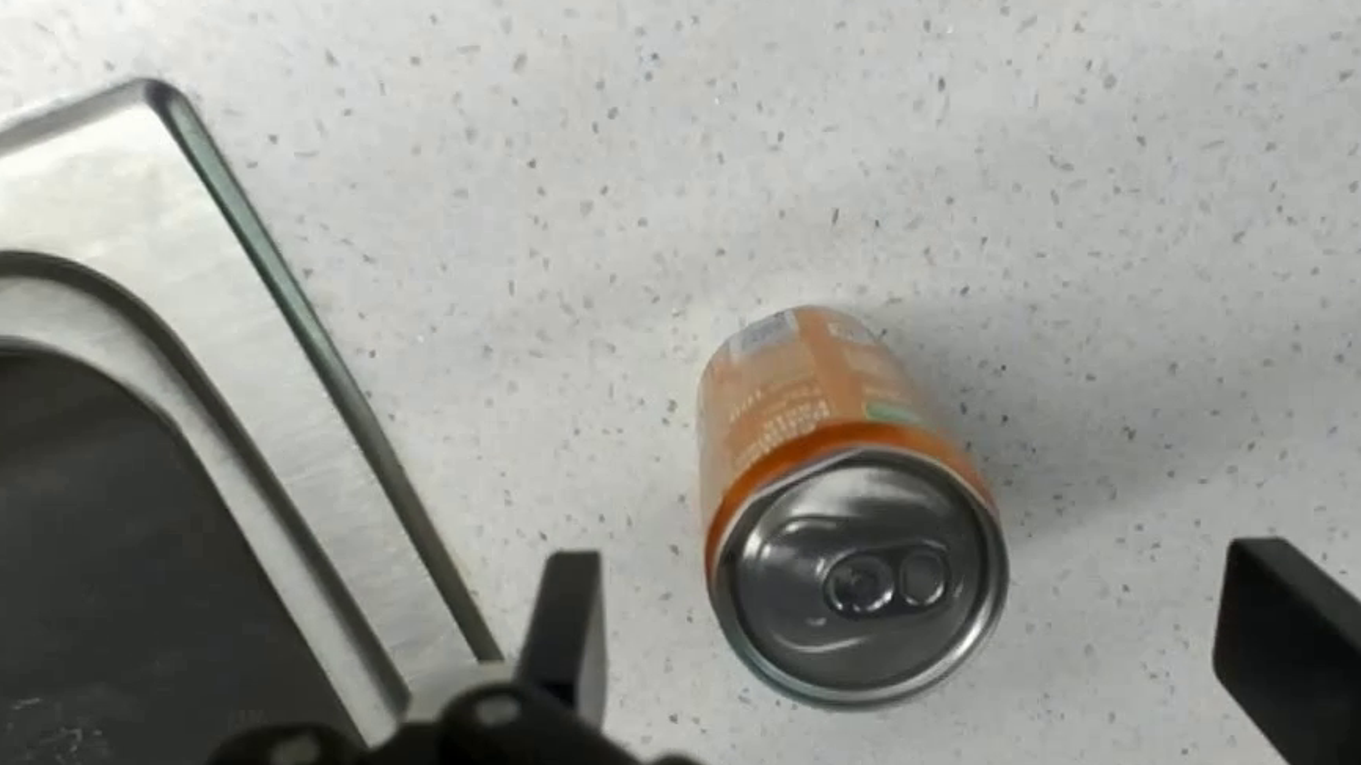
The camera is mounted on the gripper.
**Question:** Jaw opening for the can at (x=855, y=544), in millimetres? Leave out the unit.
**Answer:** 52

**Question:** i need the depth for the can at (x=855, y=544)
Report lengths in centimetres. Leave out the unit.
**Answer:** 20.6

